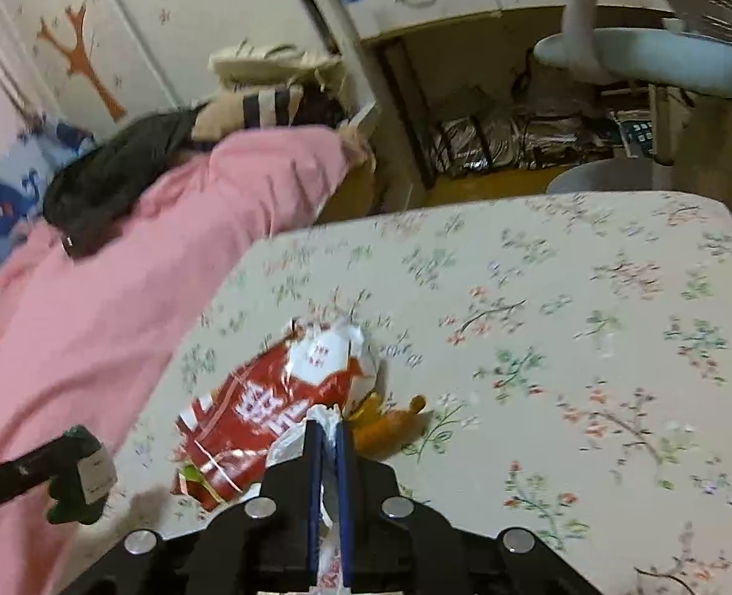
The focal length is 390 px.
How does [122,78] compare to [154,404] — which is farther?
[122,78]

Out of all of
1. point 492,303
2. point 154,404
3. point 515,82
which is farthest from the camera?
point 515,82

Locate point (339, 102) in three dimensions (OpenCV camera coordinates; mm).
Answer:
(-59, -517, 922)

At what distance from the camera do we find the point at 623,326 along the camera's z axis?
7.91 inches

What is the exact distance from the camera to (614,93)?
3.465 ft

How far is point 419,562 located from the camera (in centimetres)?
5.7

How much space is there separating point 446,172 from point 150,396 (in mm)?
1258

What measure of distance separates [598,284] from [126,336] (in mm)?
423

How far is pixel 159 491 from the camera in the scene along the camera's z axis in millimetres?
218

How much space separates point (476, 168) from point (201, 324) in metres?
1.190

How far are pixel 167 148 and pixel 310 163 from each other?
0.317 m

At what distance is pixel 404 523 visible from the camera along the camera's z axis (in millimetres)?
69

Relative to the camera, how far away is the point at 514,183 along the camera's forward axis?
1.203 meters

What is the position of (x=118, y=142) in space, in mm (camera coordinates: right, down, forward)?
(-683, -468, 863)

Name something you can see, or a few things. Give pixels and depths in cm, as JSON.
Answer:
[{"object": "floral-patterned counter", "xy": [609, 358], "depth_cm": 19.0}]

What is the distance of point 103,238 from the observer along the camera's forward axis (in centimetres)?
54.2

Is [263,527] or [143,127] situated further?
[143,127]

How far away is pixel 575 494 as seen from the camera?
0.144m
